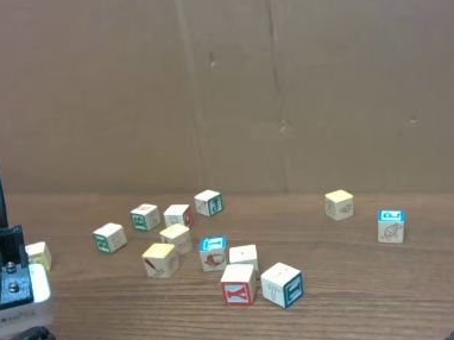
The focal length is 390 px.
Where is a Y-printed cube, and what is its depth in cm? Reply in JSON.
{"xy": [282, 276], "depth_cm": 38.7}
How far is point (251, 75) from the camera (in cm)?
58.9
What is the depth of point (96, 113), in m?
0.72
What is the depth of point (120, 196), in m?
0.74
